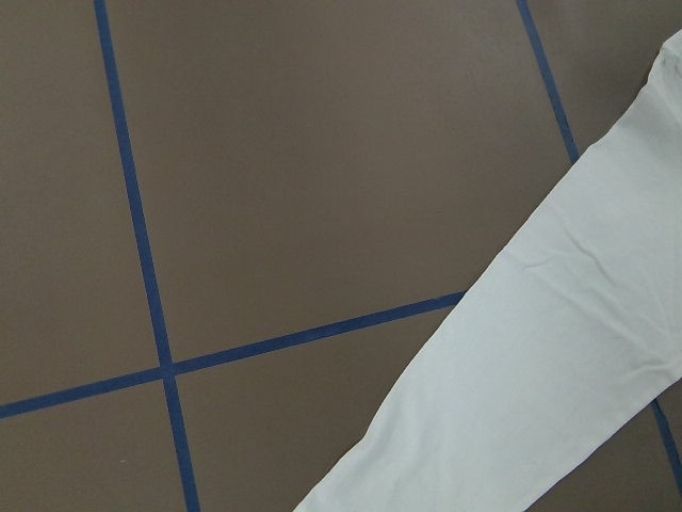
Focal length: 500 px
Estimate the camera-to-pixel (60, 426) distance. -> 390 millimeters
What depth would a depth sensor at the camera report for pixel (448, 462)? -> 408 millimeters
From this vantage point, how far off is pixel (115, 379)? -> 400 millimeters
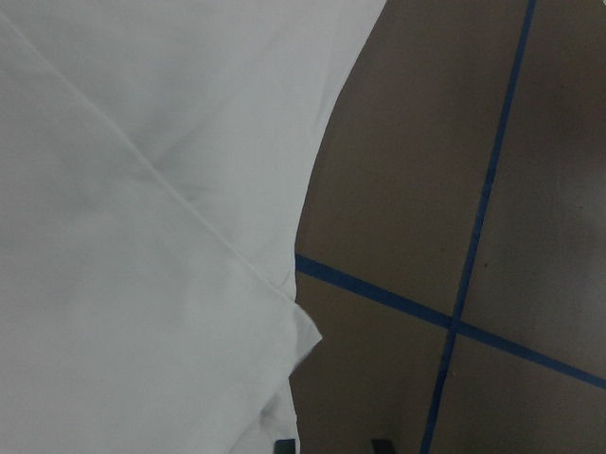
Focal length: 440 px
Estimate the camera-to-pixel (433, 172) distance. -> 339 millimeters
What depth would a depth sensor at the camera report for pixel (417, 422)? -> 325 millimeters
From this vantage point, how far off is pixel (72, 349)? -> 201 millimeters
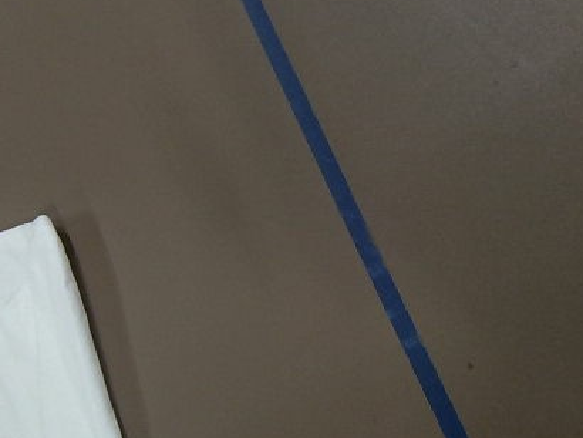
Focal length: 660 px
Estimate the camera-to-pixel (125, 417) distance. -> 378 millimeters
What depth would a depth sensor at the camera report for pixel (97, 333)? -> 391 millimeters
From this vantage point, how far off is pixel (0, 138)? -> 433 millimeters
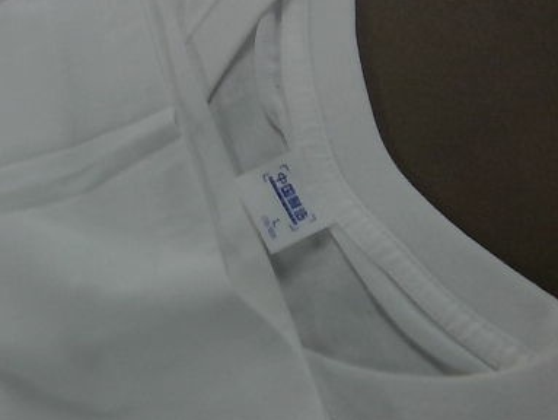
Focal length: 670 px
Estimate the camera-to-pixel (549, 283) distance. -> 211 millimeters
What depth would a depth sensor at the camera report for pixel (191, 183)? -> 247 millimeters
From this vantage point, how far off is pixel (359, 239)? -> 227 millimeters
